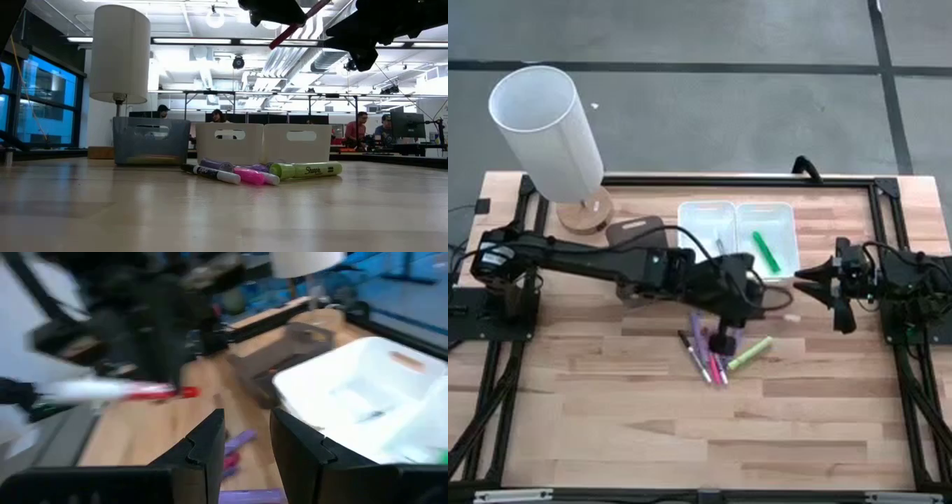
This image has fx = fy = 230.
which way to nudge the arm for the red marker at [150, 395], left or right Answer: Left.
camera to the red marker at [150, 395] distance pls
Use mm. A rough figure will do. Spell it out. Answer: One hundred forty-four millimetres.
